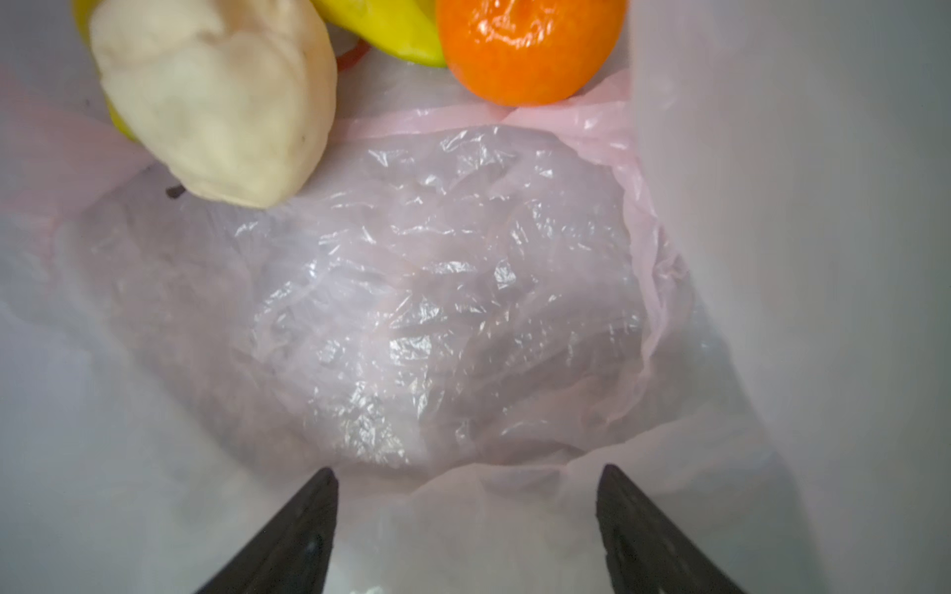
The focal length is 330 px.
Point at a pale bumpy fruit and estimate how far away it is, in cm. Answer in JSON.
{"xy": [219, 75], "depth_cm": 9.6}
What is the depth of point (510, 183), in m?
0.131
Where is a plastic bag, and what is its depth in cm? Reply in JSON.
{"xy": [444, 328], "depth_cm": 13.7}
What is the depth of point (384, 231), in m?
0.140
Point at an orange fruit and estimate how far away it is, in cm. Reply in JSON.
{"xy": [526, 50], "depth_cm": 10.1}
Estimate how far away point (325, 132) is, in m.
0.126
